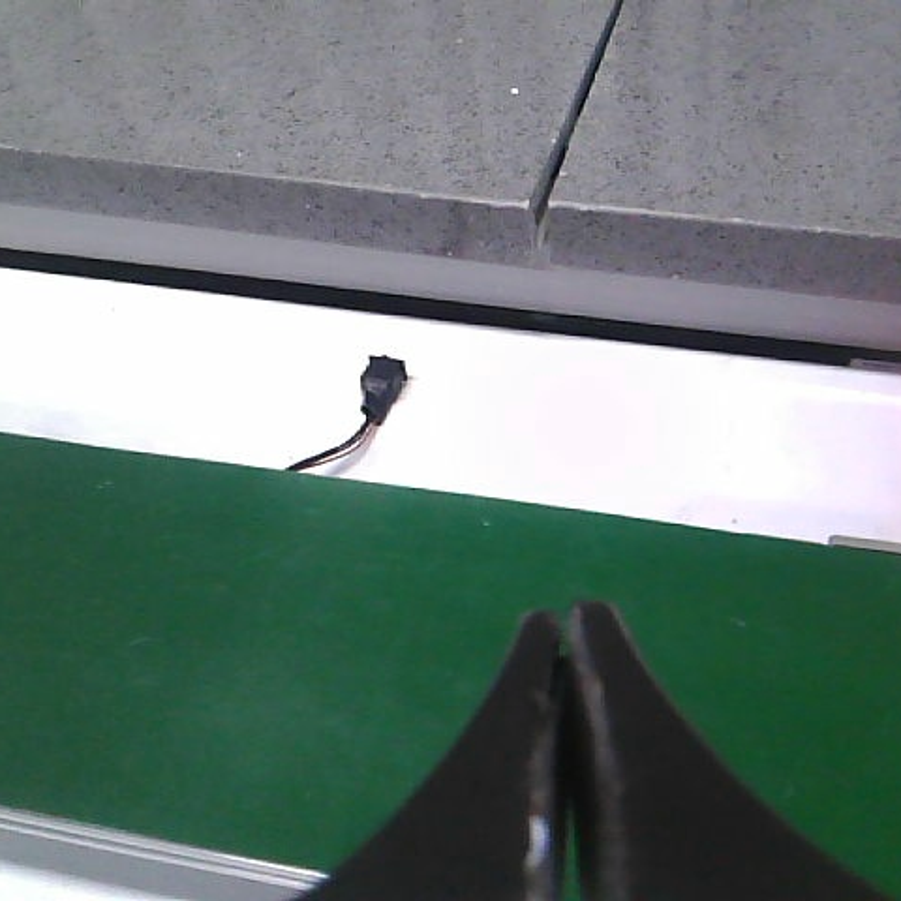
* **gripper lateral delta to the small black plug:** left: 4.0 inches
